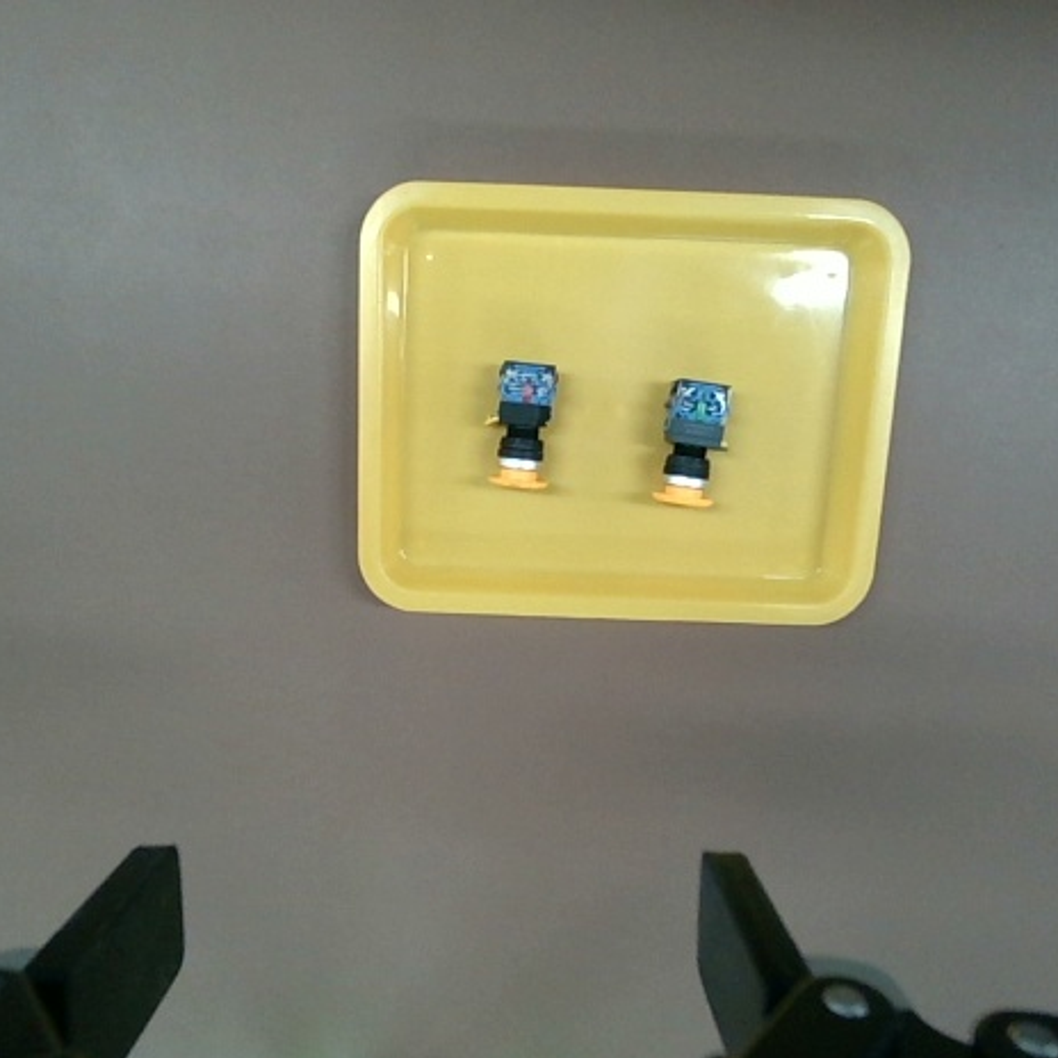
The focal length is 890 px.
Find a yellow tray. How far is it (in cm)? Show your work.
Pixel: (436, 411)
Edges: (360, 394), (893, 415)
Size in the image = sqrt((893 - 360)**2 + (415 - 394)**2) = 533 px
Actual size ~ 33.4 cm
Distance from the camera = focal length * actual size / size in the image = 890 * 33.4 / 533 = 55.8 cm
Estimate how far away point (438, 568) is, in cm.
59.7
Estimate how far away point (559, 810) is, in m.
0.63
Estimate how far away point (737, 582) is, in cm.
59.6
